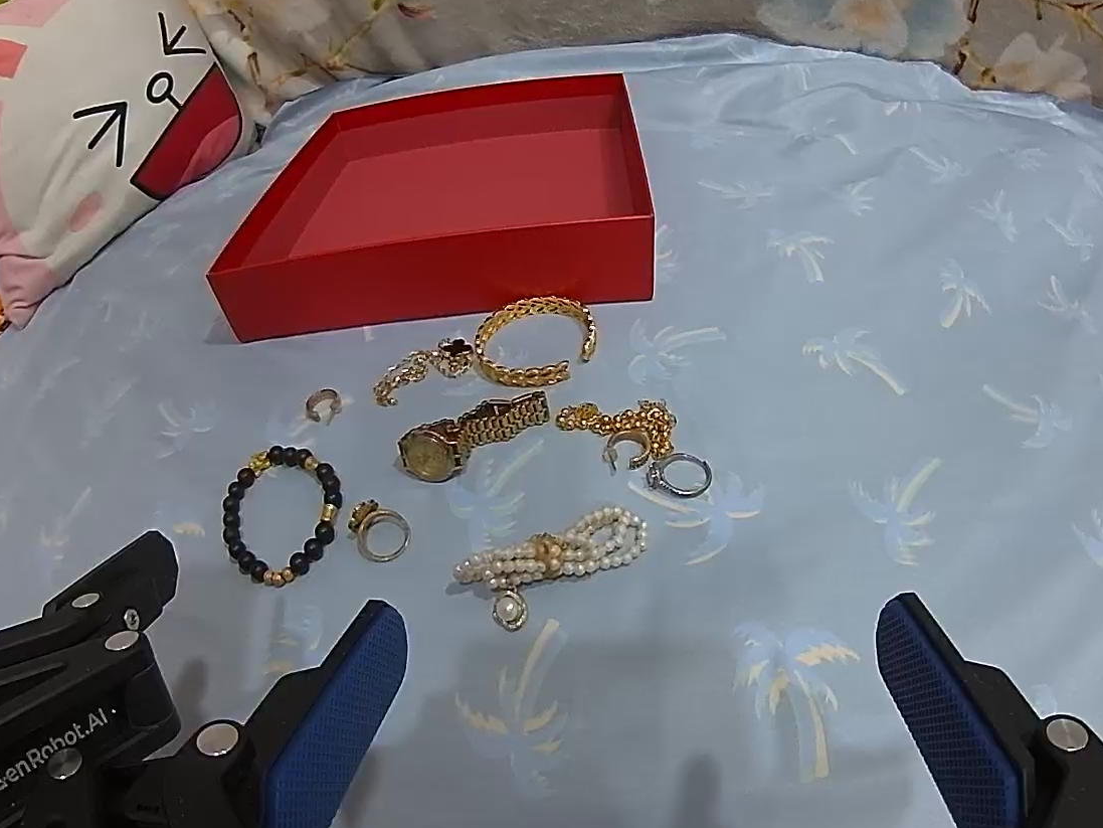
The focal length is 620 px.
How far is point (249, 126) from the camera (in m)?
0.56
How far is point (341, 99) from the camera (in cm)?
52.7
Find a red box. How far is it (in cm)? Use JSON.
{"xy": [446, 200], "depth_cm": 39.0}
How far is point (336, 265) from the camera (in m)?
0.27
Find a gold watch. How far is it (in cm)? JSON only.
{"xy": [435, 450], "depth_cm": 23.3}
